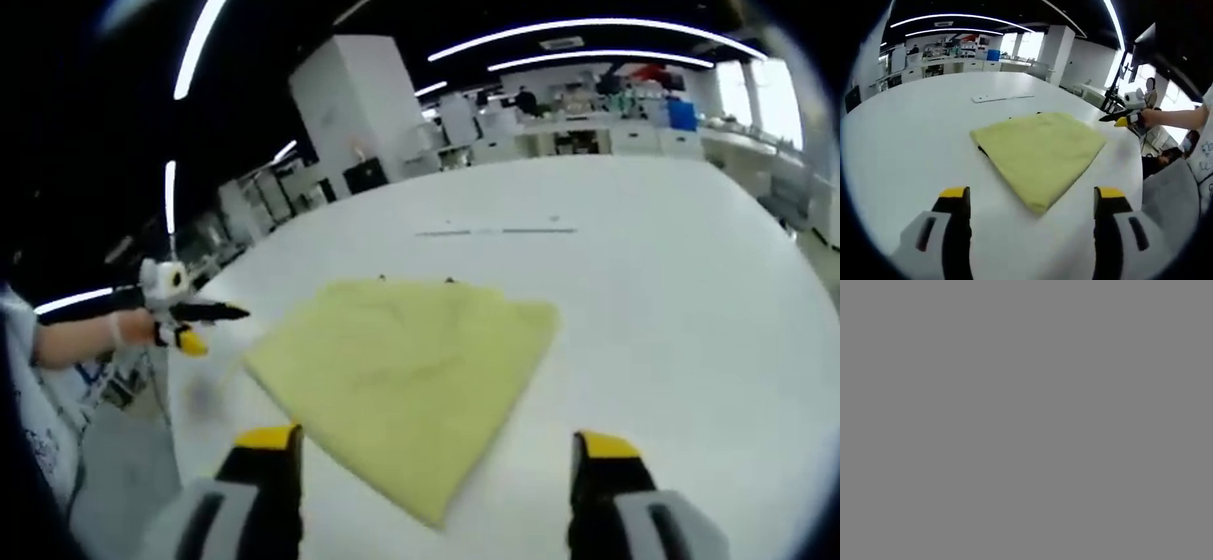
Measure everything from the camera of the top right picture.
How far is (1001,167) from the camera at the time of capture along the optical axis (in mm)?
201

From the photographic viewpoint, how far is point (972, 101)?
1.252ft

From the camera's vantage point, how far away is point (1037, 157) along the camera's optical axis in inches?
9.52

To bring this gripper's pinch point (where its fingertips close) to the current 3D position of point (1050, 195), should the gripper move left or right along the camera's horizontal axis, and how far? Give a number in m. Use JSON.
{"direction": "right", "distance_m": 0.032}

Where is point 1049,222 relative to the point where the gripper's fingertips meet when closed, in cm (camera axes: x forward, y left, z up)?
(2.1, -2.8, -7.2)

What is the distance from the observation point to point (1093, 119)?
1.745ft

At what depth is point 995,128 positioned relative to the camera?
280 mm

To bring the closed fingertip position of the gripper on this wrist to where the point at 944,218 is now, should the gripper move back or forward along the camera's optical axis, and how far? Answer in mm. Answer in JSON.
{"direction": "back", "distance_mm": 74}

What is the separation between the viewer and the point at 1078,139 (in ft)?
1.11

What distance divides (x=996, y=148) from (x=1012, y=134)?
5.9 centimetres

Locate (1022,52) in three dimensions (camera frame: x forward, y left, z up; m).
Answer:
(5.099, 0.435, 4.229)

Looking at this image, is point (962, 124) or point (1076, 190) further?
point (962, 124)

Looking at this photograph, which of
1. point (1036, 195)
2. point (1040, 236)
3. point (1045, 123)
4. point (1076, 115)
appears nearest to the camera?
point (1040, 236)

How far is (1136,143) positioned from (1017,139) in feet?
2.05

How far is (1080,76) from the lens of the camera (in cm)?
434.8

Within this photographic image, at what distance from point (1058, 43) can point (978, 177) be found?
471.4 cm

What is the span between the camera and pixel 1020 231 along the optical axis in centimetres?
12.7

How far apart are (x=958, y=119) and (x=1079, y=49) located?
5580 mm

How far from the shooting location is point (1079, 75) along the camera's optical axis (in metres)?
4.37

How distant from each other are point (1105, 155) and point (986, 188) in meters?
0.32

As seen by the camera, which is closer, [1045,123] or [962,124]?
[962,124]

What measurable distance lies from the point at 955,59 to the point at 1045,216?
314.8 cm

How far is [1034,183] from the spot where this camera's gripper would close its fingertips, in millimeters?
73

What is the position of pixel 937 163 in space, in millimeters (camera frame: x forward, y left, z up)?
(170, 168, -46)

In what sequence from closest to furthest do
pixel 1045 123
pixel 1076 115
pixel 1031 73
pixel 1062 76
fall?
pixel 1045 123, pixel 1076 115, pixel 1031 73, pixel 1062 76

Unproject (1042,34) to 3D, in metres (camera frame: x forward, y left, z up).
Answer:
(4.169, -0.509, 4.705)

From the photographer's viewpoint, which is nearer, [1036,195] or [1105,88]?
[1036,195]
